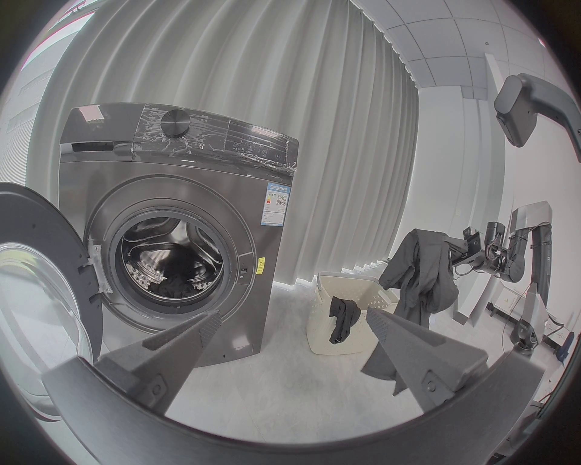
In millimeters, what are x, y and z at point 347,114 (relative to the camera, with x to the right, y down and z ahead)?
(410, -838, 922)

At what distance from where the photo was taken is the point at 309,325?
2.401 feet

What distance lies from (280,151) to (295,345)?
2.715 feet

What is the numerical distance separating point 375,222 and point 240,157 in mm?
1646

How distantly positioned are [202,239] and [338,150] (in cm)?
101.5

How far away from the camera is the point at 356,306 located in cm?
53.6

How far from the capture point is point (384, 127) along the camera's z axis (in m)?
1.187

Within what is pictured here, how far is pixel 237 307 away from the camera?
44.8 centimetres

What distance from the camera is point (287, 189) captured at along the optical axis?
1.337 feet

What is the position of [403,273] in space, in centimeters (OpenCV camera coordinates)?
(25.8, 9.5, 30.4)

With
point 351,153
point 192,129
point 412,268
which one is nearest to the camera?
point 192,129

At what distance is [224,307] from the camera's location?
429 mm

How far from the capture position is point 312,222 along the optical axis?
1155 millimetres

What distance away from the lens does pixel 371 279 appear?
31.71 inches

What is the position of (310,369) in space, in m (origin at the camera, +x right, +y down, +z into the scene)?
(0.093, 0.612, 0.557)

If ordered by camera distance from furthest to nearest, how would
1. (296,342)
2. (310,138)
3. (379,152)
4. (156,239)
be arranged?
1. (379,152)
2. (310,138)
3. (296,342)
4. (156,239)

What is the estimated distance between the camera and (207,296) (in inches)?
17.15

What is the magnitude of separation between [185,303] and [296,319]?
64.9 cm

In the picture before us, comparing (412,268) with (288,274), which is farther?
(288,274)

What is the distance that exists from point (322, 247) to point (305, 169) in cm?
58.4

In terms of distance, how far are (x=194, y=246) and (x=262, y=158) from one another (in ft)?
1.614

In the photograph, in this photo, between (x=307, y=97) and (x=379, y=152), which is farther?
(x=379, y=152)

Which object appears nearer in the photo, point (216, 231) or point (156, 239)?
point (216, 231)
